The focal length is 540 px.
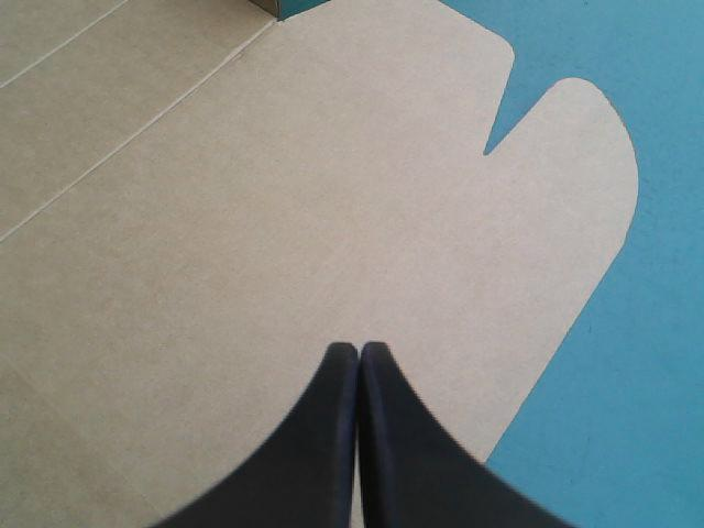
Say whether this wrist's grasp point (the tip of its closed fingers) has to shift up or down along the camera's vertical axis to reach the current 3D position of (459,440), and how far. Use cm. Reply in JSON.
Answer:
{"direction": "down", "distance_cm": 7.1}

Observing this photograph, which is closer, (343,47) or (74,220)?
(74,220)

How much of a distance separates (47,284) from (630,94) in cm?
39.9

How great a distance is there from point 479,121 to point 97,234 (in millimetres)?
254

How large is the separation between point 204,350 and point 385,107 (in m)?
0.20

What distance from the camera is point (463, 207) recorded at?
34.3 cm

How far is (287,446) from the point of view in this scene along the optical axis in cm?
7.9

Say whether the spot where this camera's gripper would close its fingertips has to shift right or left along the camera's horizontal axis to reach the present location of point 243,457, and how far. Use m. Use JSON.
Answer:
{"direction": "left", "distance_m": 0.054}

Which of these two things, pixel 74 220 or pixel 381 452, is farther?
pixel 74 220

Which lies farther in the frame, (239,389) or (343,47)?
(343,47)

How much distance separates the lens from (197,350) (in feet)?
0.96

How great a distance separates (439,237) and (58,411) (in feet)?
0.74

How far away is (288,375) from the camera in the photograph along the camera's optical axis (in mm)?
289

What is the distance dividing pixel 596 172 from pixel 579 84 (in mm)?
75

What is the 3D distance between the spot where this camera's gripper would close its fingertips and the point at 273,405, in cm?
17.3

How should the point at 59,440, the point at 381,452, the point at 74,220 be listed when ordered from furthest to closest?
the point at 74,220, the point at 59,440, the point at 381,452

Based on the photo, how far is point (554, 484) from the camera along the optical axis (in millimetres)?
275

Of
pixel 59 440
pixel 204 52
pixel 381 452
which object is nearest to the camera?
pixel 381 452

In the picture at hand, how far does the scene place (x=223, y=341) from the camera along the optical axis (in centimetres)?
29.5

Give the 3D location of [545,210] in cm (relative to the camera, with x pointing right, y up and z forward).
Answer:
(12.3, 1.8, 34.5)

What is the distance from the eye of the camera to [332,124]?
1.194 feet

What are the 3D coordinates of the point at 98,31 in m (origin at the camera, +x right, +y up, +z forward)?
(-0.177, 0.145, 0.385)

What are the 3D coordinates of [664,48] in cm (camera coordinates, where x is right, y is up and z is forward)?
(23.7, 14.3, 41.3)

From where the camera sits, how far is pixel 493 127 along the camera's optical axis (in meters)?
0.37

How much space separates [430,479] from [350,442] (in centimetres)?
1.7

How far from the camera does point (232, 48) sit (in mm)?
387

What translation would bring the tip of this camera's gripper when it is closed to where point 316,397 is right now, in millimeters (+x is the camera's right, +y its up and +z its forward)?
(-7, 5, -29)
